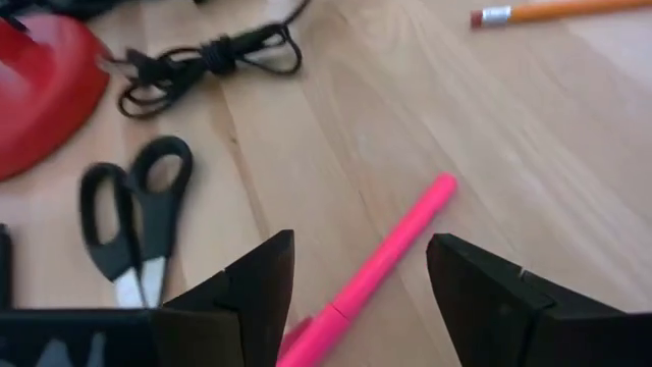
Tell me how far into the scene the surface at [470, 278] sits, measured from the camera. Give it in mm.
Answer: Seen from the camera, the surface at [470, 278] lies at a depth of 79 mm.
How far does the surface at [209, 256] lie from the point of view of this shot? Give it in mm.
Answer: In this image, the depth of the surface at [209, 256] is roughly 164 mm.
is the camera less than 300 mm away from the surface at [399, 242]
Answer: yes
How far from the camera would you say the surface at [233, 238] is? Give it in mm.
Answer: The surface at [233, 238] is at a depth of 165 mm.
What's the depth of the surface at [137, 75] in this frame? Give it in mm.
Answer: The camera sees the surface at [137, 75] at a depth of 191 mm.
How far off is the surface at [413, 335] from whoever took this picture? Give it in mm.
Answer: The picture puts the surface at [413, 335] at a depth of 128 mm.
